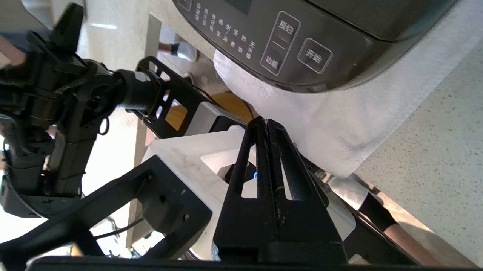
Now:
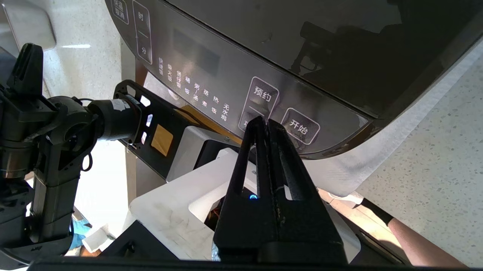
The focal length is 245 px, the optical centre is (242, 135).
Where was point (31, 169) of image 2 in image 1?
[56, 121]
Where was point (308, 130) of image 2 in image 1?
[322, 59]
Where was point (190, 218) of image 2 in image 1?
[201, 164]
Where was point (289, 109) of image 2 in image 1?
[307, 39]
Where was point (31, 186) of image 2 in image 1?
[53, 139]
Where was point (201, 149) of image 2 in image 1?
[214, 122]
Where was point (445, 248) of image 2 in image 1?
[437, 230]
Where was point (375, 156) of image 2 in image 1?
[378, 134]
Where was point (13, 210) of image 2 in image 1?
[34, 157]
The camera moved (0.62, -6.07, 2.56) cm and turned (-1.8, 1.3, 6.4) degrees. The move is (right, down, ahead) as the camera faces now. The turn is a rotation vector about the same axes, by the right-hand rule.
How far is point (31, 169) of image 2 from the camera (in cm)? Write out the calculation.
Same point in image 1: (56, 121)
Lens distortion: small
Without the rotation = (56, 121) rotated by (1.8, -1.3, -6.4) degrees = (46, 135)
Shift in y = 135 - 169 = -34 px
Pixels from centre = 135 - 135 = 0 px
Depth = (focal length · move down - pixels from centre · move ahead) / shift = (245 · (-6.07) - 0 · 2.56) / (-34) = (-1487.15 - 0) / (-34) = -1487.15 / (-34) = 43.7 cm
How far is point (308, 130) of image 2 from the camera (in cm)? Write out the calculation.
Same point in image 1: (322, 59)
Lens distortion: small
Without the rotation = (322, 59) rotated by (1.8, -1.3, -6.4) degrees = (307, 43)
Shift in y = 43 - 130 = -87 px
Pixels from centre = 43 - 135 = -92 px
Depth = (focal length · move down - pixels from centre · move ahead) / shift = (245 · (-6.07) - (-92) · 2.56) / (-87) = (-1487.15 - (-235.52)) / (-87) = -1251.63 / (-87) = 14.4 cm
